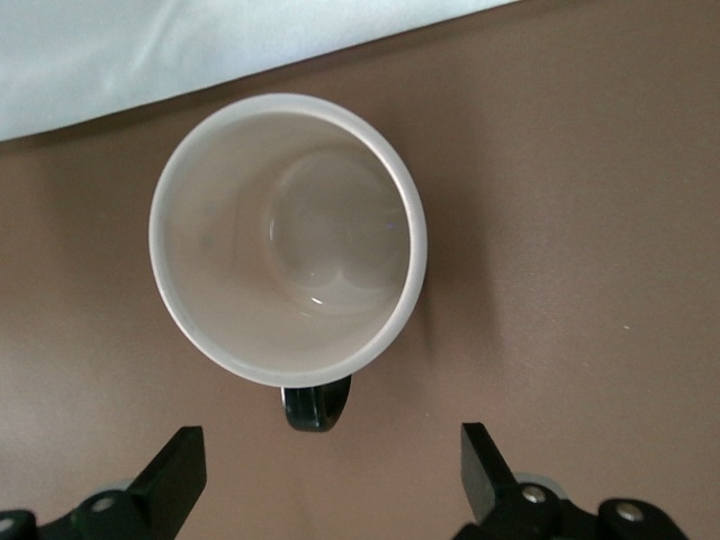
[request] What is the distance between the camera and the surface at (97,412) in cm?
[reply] 26.8 centimetres
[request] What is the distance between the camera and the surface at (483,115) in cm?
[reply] 20.7 centimetres
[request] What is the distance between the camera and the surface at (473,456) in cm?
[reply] 13.2 centimetres
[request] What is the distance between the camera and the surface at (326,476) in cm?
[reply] 24.7 centimetres
